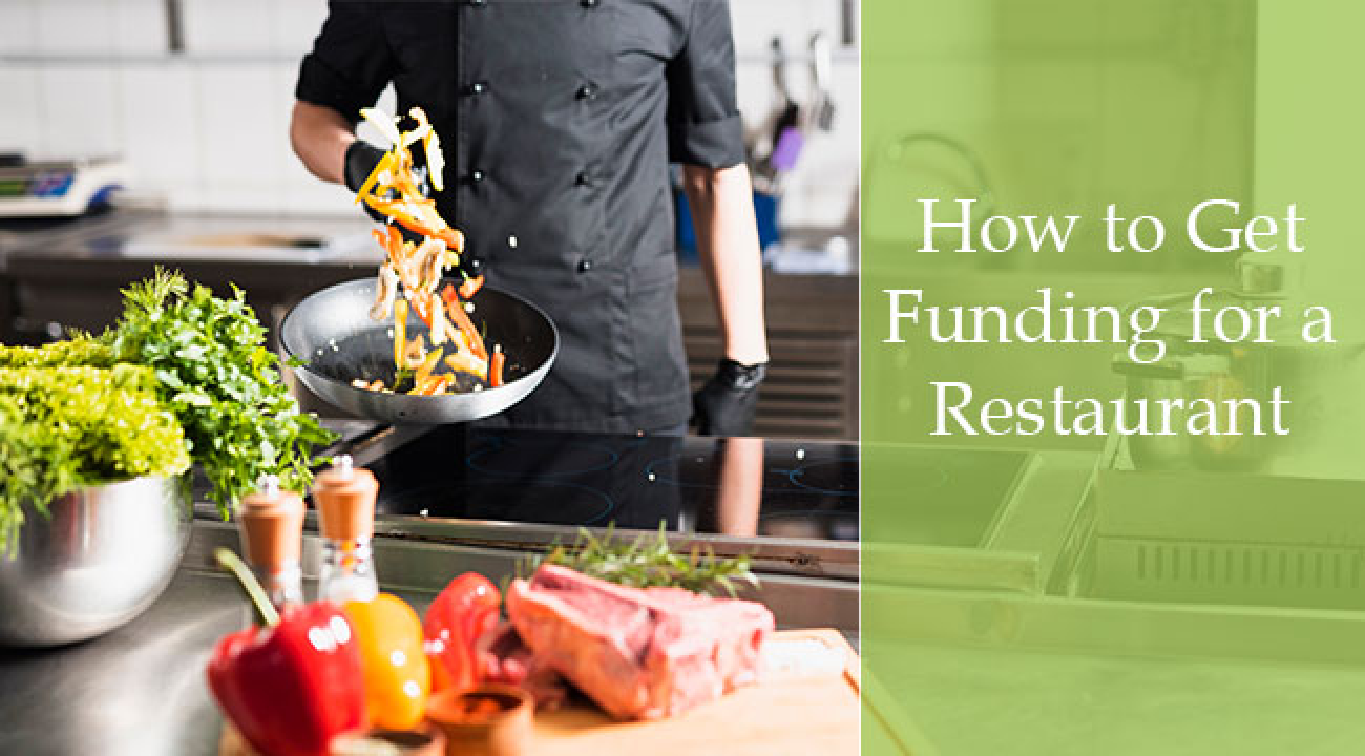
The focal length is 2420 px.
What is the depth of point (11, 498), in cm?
184.8
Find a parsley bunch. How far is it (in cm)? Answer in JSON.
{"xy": [219, 385], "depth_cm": 199.2}
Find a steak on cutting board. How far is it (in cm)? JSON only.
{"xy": [639, 641], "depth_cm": 176.8}
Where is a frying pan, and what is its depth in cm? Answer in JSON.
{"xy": [370, 353], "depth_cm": 247.7}
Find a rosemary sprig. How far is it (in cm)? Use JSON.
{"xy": [647, 563], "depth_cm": 189.1}
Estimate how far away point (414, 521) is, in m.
2.220
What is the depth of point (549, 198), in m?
3.065
